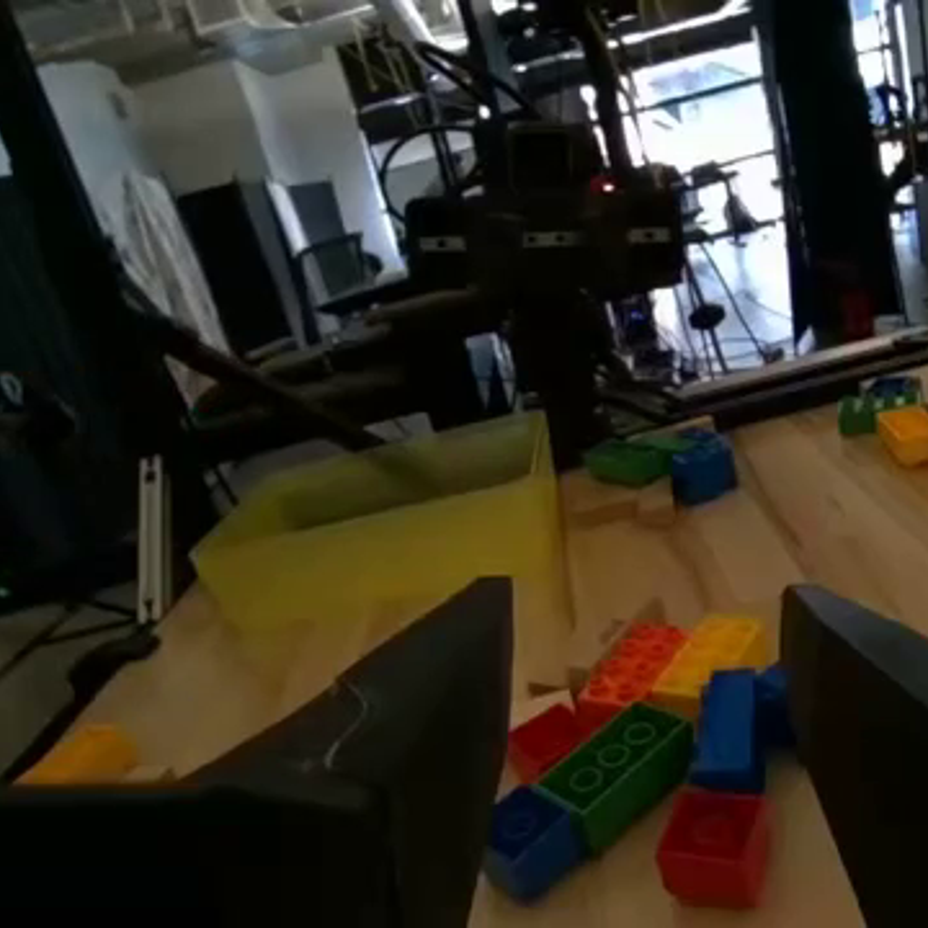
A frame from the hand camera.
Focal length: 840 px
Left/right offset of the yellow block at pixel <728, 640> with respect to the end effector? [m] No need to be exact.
Right: 0.06 m.
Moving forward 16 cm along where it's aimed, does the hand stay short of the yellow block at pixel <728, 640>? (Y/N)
Y.
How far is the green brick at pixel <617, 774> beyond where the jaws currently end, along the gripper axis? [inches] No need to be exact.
7 in.
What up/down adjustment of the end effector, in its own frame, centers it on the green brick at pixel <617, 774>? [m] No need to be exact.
Down: 0.17 m.
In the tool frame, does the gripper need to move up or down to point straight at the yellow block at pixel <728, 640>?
Down.
